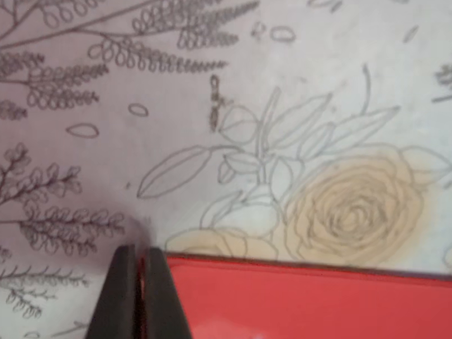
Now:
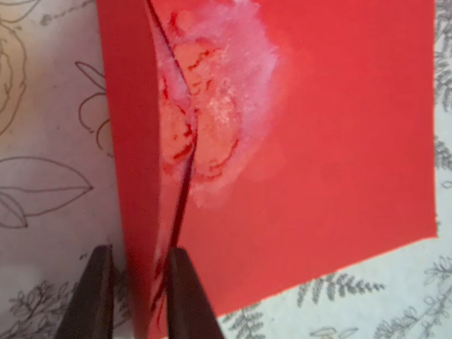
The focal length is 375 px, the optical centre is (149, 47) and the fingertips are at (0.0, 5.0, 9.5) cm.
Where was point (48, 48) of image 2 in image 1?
[441, 206]
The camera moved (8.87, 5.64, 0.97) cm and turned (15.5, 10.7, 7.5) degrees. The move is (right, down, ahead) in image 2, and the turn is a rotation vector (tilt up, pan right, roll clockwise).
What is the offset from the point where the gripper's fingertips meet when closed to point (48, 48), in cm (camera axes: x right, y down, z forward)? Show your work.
Same point in image 1: (441, 206)
Lens distortion: small
Without the rotation = (441, 206) rotated by (-15.5, -10.7, -7.5) degrees = (397, 274)
Shift in x = 397 - 48 = 349 px
Pixels from centre = 397 - 149 = 248 px
Depth = (focal length * move right - pixels from centre * move ahead) / shift = (375 * 8.87 - 248 * 0.97) / 349 = (3326.25 - 240.56) / 349 = 3085.69 / 349 = 8.8 cm
Right of the camera = (x - centre x) * depth / focal length = (48 - 149) * 8.8 / 375 = -2.4 cm
Down from the camera = (y - centre y) * depth / focal length = (48 - 47) * 8.8 / 375 = 0.0 cm
From the fingertips = (right, down, depth) - fingertips = (-2.4, 0.0, 8.8) - (0.0, 5.0, 9.5) = (-2.4, -5.0, -0.7) cm
Between the fingers? no
